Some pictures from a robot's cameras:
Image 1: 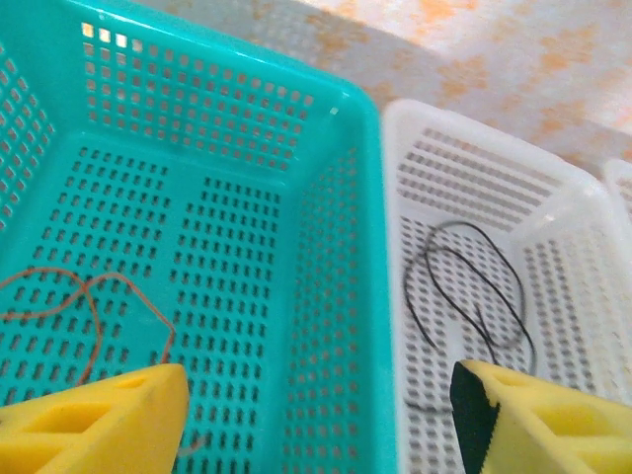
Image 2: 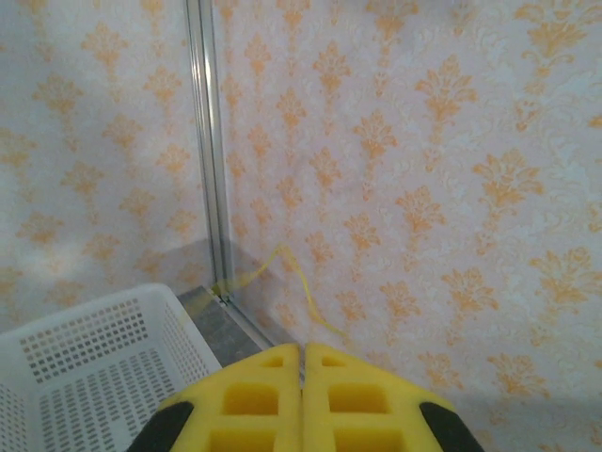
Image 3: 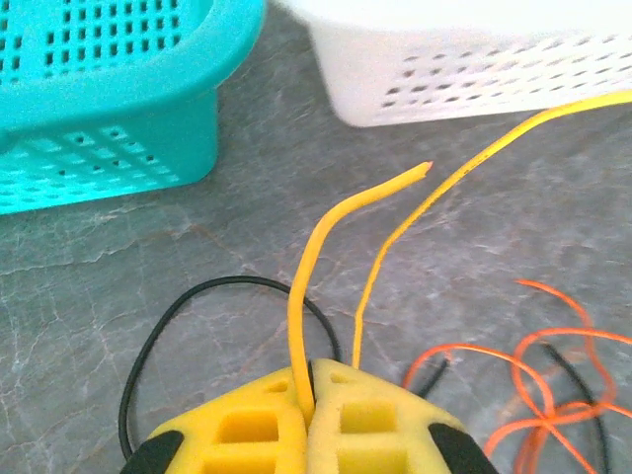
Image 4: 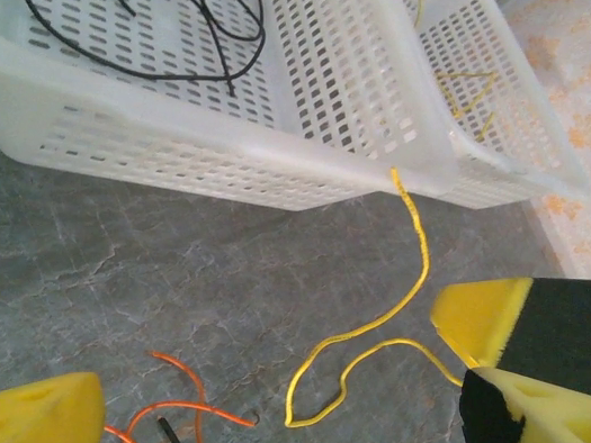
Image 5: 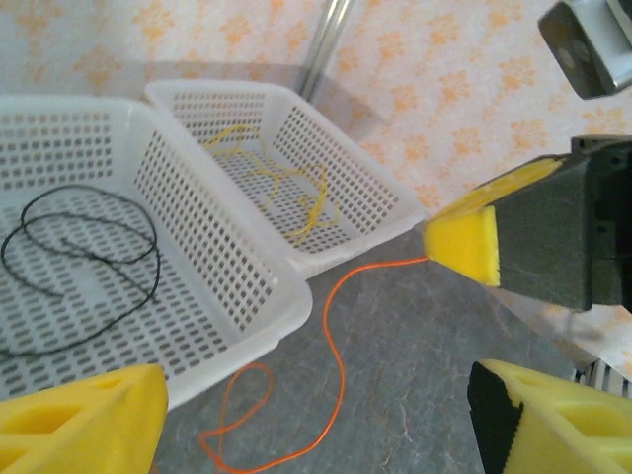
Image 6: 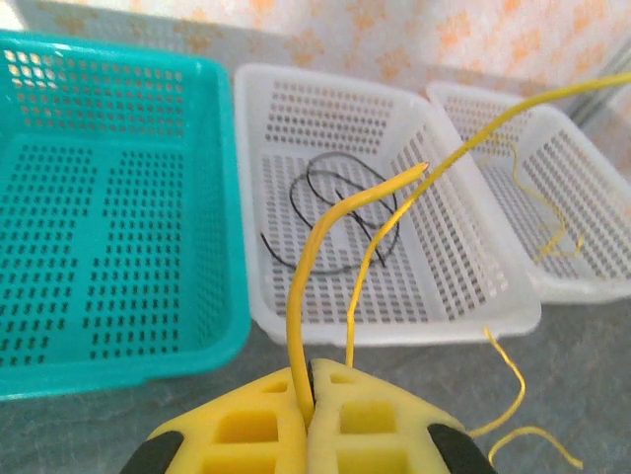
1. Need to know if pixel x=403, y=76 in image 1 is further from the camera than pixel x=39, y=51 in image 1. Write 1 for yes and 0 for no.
1
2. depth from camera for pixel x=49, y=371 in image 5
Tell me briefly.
Seen from the camera, pixel x=49, y=371 in image 5 lies at a depth of 31.3 centimeters.
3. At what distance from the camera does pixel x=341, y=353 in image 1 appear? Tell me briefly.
Measured from the camera, pixel x=341, y=353 in image 1 is 22.7 centimeters away.
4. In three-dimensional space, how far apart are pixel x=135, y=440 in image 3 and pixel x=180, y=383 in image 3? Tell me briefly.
The 3D distance between pixel x=135, y=440 in image 3 and pixel x=180, y=383 in image 3 comes to 2.8 centimeters.
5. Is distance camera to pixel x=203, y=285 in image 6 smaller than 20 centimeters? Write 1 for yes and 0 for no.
0
